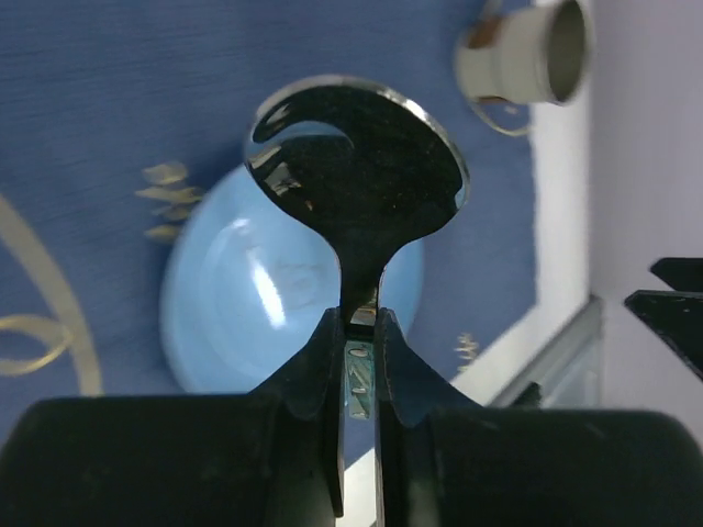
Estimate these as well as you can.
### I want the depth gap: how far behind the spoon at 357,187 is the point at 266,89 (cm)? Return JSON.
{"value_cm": 14.7}

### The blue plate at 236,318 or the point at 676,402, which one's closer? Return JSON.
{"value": "blue plate at 236,318"}

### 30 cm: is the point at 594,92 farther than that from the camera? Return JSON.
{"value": true}

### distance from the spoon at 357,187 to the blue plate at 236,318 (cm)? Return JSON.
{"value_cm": 19.4}

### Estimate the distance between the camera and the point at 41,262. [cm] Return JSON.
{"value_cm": 20.8}

